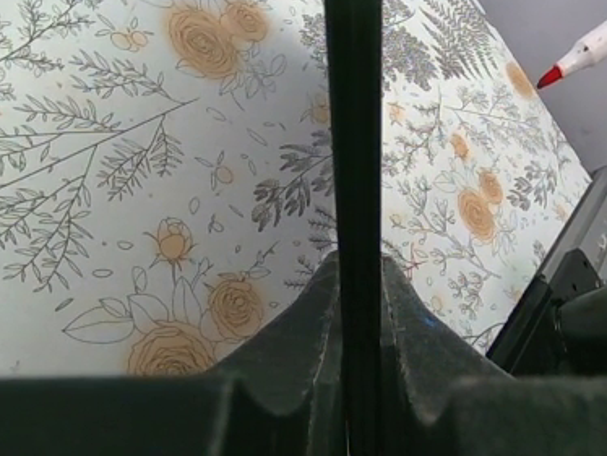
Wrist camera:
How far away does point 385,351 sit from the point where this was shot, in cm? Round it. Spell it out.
ten centimetres
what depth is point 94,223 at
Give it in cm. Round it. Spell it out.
twenty-five centimetres
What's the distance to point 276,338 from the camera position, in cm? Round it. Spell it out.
ten centimetres
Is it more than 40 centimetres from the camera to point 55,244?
no
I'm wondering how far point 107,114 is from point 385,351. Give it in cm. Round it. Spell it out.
twenty-one centimetres
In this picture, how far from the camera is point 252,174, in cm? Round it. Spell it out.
thirty-two centimetres
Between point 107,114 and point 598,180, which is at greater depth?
point 598,180
